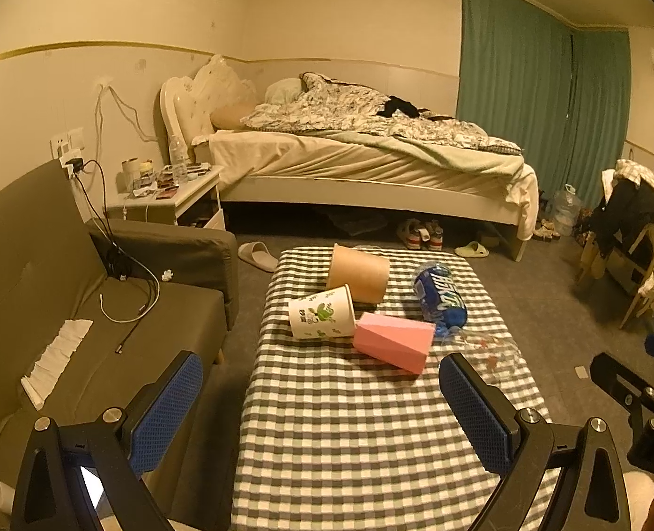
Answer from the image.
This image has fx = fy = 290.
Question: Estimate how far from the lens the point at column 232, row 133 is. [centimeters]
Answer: 138 centimeters

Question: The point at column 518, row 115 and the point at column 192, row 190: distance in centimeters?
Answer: 323 centimeters

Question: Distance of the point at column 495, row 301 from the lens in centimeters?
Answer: 124 centimeters

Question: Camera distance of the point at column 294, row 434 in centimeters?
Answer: 27 centimeters

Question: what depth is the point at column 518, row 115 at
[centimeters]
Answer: 233 centimeters

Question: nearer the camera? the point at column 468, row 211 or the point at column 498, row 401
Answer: the point at column 498, row 401

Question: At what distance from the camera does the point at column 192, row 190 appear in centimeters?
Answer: 101 centimeters

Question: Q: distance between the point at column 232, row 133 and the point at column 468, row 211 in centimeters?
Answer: 134 centimeters

